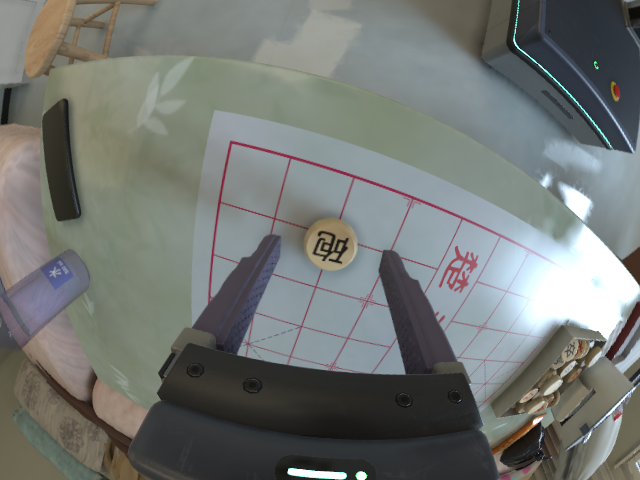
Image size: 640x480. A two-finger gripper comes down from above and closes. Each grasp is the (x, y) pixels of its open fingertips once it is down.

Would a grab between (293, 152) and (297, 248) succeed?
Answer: No

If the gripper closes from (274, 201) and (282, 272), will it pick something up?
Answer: No

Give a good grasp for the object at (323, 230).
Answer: [[291, 238], [370, 243]]

